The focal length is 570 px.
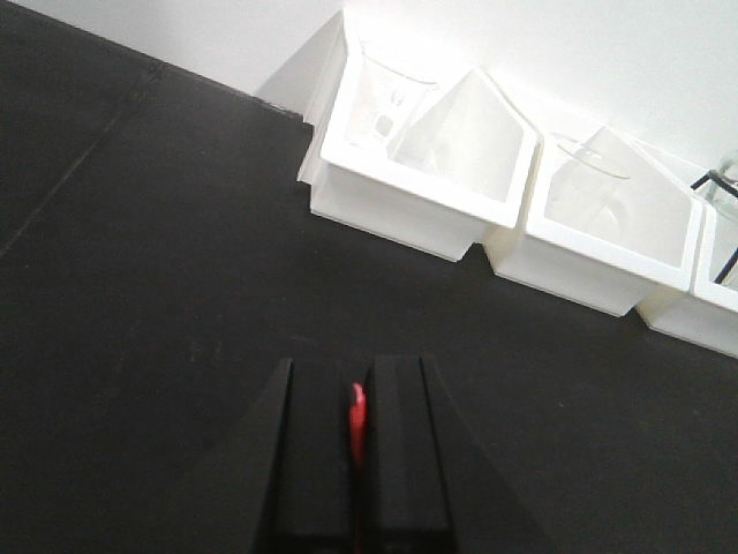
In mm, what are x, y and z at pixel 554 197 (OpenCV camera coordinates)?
(169, -46, 489)

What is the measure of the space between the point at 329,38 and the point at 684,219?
35.6 centimetres

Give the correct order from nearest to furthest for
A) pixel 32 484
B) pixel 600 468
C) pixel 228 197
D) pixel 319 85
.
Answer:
pixel 32 484
pixel 600 468
pixel 228 197
pixel 319 85

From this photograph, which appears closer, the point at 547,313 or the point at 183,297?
the point at 183,297

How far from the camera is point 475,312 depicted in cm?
41.3

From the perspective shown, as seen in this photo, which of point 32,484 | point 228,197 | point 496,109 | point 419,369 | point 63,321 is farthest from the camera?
point 496,109

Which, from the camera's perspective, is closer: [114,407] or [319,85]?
[114,407]

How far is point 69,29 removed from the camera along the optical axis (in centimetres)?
52.7

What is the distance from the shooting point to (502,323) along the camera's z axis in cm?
41.4

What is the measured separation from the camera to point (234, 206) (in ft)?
1.303

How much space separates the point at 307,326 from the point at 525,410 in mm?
142

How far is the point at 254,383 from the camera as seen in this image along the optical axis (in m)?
0.277

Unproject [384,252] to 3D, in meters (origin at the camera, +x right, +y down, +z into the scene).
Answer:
(0.021, 0.001, 0.427)

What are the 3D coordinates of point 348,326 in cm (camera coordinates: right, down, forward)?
(-0.5, 4.5, 34.2)

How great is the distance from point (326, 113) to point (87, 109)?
0.177m

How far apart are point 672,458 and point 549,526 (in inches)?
5.34

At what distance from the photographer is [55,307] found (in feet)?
0.870

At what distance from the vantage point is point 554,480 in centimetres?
30.7

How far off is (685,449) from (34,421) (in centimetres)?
38.2

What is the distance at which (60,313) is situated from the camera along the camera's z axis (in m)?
0.264

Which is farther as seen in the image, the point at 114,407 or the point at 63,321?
the point at 63,321

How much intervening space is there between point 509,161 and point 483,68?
19.2cm

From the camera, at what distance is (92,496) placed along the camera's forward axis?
8.05 inches
